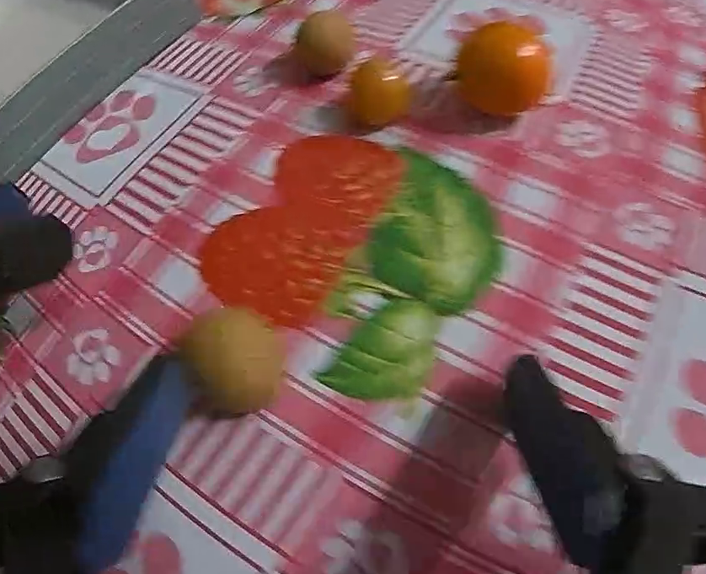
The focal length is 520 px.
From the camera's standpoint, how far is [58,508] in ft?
0.22

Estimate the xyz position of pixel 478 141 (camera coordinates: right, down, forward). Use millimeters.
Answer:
(44, -50, 171)

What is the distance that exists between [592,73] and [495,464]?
0.519 feet

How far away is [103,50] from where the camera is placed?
0.631 feet

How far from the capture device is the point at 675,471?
110 millimetres

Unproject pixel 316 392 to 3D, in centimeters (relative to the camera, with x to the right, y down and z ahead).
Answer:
(-1.0, 2.8, 13.4)

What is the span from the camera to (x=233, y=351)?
0.400 ft

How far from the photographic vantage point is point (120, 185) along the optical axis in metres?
0.18

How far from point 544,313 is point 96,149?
0.18 metres

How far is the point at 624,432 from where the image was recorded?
118mm

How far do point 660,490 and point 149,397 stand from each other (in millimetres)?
94

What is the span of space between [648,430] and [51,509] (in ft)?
0.44

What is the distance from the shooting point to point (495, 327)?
0.452 ft

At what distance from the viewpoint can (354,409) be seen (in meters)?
0.13

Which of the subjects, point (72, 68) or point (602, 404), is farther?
point (72, 68)

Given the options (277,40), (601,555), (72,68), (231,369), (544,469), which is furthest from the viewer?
(277,40)

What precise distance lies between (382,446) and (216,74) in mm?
169

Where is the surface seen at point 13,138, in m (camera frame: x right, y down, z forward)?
(-0.143, -0.058, 0.177)

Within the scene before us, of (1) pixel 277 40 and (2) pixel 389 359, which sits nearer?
(2) pixel 389 359

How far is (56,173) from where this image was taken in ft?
0.62

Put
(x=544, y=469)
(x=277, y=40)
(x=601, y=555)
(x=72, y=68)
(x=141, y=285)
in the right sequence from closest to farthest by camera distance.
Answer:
(x=601, y=555) < (x=544, y=469) < (x=141, y=285) < (x=72, y=68) < (x=277, y=40)

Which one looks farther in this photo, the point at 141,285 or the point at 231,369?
the point at 141,285

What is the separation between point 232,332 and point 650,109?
0.17 m
